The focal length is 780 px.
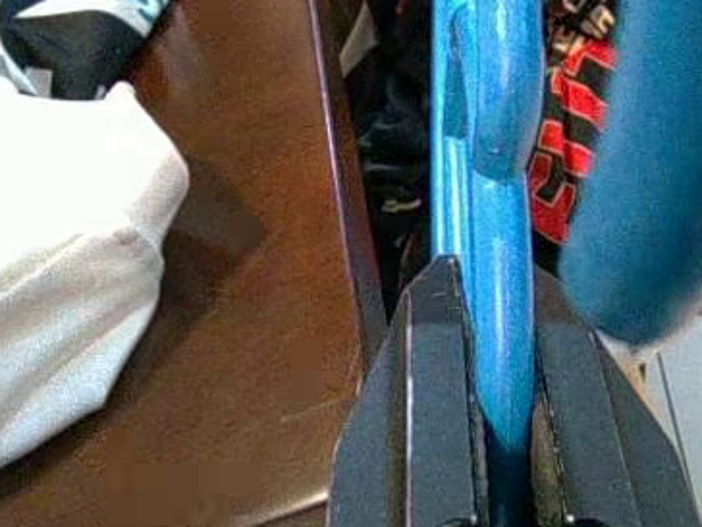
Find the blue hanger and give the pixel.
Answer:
[496, 70]

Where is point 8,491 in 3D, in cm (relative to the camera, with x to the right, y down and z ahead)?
(-8.7, 5.7, 21.4)

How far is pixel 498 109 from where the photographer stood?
0.080 metres

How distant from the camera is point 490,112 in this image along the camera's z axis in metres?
0.080

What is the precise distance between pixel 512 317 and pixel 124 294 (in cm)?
15.0

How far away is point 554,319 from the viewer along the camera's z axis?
0.082 metres

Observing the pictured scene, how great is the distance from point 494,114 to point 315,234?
5.45 inches

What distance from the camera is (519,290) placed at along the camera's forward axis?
8.0cm

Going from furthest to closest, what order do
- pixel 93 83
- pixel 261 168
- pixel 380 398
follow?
pixel 93 83
pixel 261 168
pixel 380 398

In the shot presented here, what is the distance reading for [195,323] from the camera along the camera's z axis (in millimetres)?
217

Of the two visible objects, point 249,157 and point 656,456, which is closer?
point 656,456

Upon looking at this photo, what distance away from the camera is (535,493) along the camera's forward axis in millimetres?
75

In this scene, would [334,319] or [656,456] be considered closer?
[656,456]

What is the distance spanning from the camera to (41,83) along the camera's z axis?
0.304 m

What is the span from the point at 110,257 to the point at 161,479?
0.180 ft

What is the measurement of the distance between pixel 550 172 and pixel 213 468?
0.315 meters

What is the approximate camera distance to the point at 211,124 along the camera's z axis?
266 mm

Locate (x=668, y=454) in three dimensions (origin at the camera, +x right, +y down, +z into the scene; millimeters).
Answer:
(30, 18, 73)
